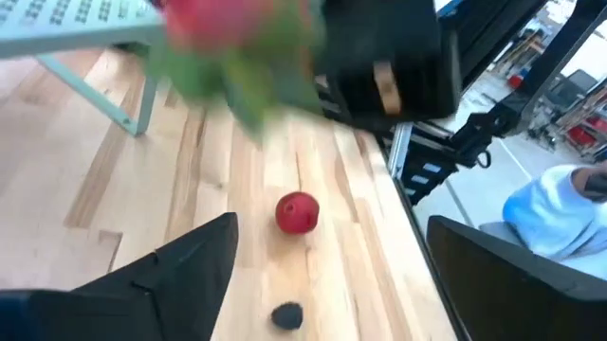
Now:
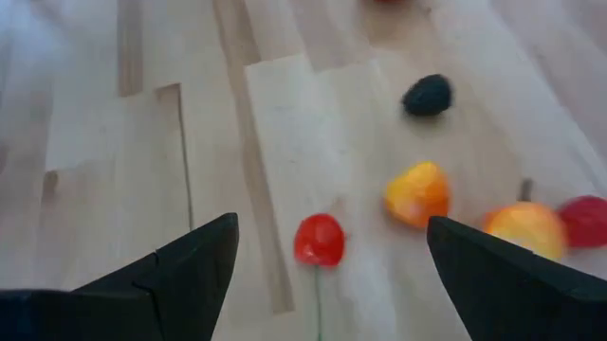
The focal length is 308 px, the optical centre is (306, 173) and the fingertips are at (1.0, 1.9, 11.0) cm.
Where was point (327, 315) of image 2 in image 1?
out of view
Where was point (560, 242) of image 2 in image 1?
out of view
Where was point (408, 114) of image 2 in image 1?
[272, 322]
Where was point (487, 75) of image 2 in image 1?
[326, 312]
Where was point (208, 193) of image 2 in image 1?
out of view
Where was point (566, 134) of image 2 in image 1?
out of view
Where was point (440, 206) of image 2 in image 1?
out of view
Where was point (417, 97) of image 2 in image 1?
[281, 317]
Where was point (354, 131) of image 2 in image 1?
[235, 323]
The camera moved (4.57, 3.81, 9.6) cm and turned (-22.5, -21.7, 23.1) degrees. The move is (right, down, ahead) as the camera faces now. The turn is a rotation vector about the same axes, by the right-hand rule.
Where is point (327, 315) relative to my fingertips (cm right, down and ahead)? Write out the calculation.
Match in image 1: out of view, so can't triangulate
Depth: about 14.1 cm
Right of the camera = (x - centre x) * depth / focal length = (327 - 306) * 14.1 / 308 = 1.0 cm
Down from the camera = (y - centre y) * depth / focal length = (315 - 173) * 14.1 / 308 = 6.5 cm
From the fingertips = (right, down, depth) - fingertips = (1.0, 6.5, 14.1) - (1.0, 1.9, 11.0) = (0.0, 4.6, 3.1) cm
Between the fingers? no
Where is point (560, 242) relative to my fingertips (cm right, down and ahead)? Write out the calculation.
Match in image 1: out of view, so can't triangulate
Depth: about 12.3 cm
Right of the camera: about 10.3 cm
Down from the camera: about 2.8 cm
From the fingertips = (right, down, depth) - fingertips = (10.3, 2.8, 12.3) - (1.0, 1.9, 11.0) = (9.3, 0.9, 1.3) cm
Between the fingers? no
